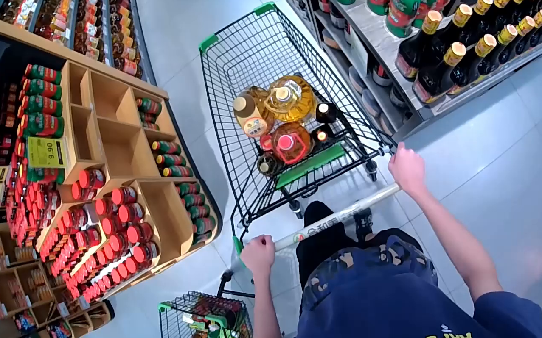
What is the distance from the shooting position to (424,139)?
130.4 cm

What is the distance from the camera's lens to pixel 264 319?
52.3 cm

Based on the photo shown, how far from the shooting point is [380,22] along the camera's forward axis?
663mm

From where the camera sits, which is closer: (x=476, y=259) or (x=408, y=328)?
(x=408, y=328)

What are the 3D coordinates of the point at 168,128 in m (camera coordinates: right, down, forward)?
(-0.790, -0.303, 1.867)

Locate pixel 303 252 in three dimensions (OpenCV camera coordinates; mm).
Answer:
(98, 272, 813)

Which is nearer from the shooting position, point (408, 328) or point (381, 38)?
point (408, 328)

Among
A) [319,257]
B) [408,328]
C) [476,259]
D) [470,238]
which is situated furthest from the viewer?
[319,257]

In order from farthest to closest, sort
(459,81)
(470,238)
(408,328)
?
1. (459,81)
2. (470,238)
3. (408,328)

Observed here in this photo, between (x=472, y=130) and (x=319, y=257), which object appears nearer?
(x=319, y=257)

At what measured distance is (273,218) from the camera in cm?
183.3

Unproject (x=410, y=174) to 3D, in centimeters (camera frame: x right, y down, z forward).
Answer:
(30.6, 1.3, 52.1)

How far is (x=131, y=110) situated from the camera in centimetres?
143.3

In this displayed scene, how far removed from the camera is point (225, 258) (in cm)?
174.0

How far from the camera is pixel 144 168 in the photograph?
1373 mm

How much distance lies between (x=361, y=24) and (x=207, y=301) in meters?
1.377

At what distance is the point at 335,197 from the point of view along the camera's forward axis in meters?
1.555

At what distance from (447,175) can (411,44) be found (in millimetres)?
1149

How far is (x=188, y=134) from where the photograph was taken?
73.16 inches

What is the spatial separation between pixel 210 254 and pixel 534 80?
2.792 metres

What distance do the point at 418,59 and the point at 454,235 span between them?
428 millimetres

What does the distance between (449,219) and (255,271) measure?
1.506 ft

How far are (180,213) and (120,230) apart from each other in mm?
385
